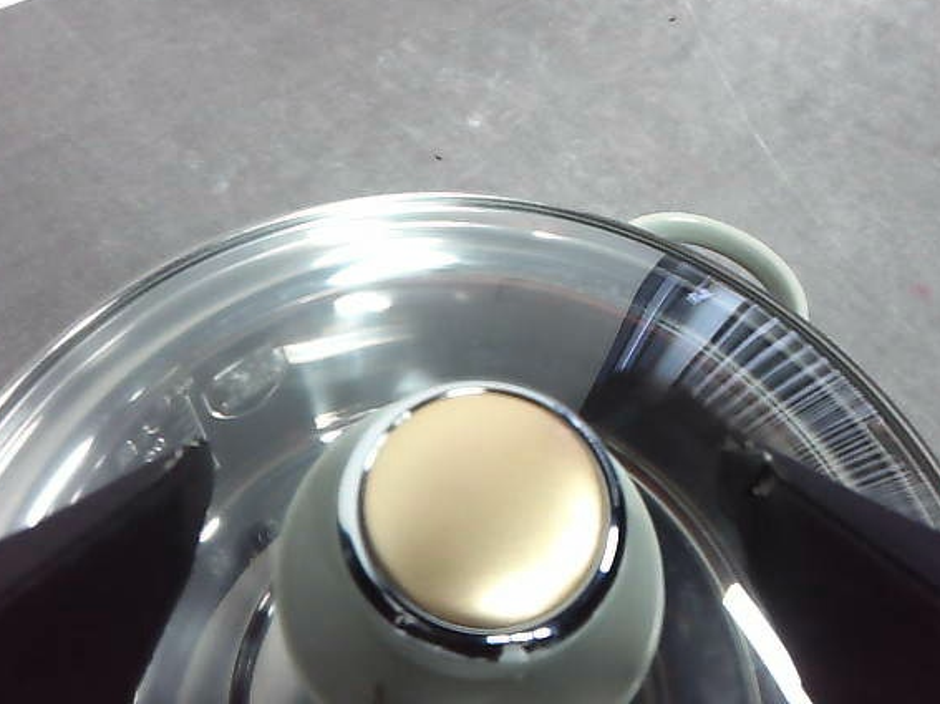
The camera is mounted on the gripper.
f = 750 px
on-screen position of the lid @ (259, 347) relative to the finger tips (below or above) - Above.
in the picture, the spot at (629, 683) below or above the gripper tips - Below.
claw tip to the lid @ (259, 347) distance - 98mm.
